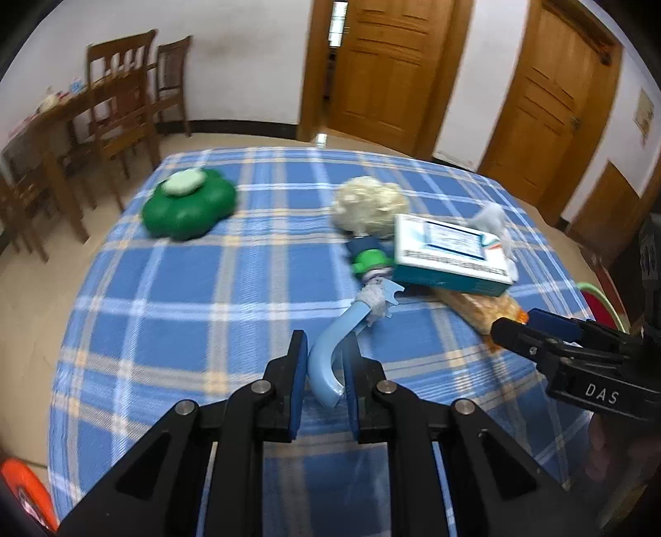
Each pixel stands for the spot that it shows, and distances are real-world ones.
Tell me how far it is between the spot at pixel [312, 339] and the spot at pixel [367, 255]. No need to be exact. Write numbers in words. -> seventy millimetres
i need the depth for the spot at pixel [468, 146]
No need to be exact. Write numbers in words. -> one thousand four hundred sixteen millimetres
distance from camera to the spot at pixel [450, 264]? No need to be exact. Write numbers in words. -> one hundred fifty-three millimetres
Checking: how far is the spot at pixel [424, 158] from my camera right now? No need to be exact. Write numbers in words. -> one thousand six hundred eight millimetres
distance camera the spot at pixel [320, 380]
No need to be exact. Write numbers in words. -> ninety-seven millimetres
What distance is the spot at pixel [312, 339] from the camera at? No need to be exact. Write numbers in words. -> one hundred fifty-two millimetres
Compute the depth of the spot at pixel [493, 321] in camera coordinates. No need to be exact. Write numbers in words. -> one hundred fifty-six millimetres
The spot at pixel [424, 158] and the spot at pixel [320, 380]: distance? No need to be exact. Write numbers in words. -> one thousand eight hundred seventy-eight millimetres
